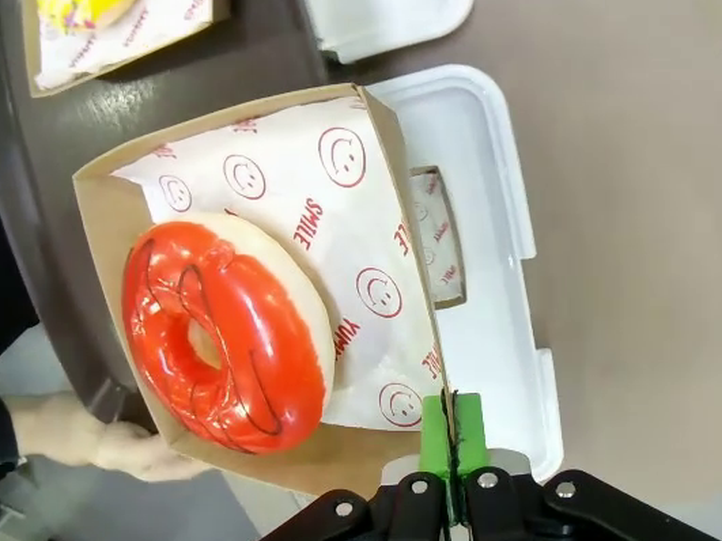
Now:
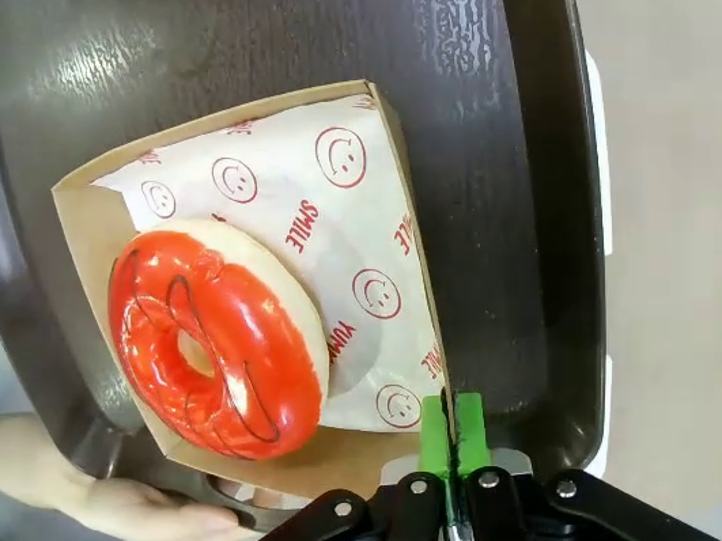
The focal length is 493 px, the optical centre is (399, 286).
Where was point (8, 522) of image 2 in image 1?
[66, 520]
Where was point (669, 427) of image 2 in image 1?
[633, 425]
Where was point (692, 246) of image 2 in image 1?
[632, 249]
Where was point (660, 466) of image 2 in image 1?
[629, 463]
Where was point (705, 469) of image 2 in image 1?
[681, 468]
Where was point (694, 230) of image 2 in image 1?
[632, 234]
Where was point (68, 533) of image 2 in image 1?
[123, 529]
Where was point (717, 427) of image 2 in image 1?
[688, 426]
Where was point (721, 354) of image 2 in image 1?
[681, 353]
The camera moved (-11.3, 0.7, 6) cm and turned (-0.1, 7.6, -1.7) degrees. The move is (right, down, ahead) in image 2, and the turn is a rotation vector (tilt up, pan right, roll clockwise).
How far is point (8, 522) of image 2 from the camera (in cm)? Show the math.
Match in image 1: (66, 520)
Lens distortion: too large to triangulate
Depth by eye ~ 167.3 cm
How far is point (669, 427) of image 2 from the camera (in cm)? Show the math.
Match in image 1: (633, 425)
Lens distortion: too large to triangulate
Depth by eye ~ 50.2 cm
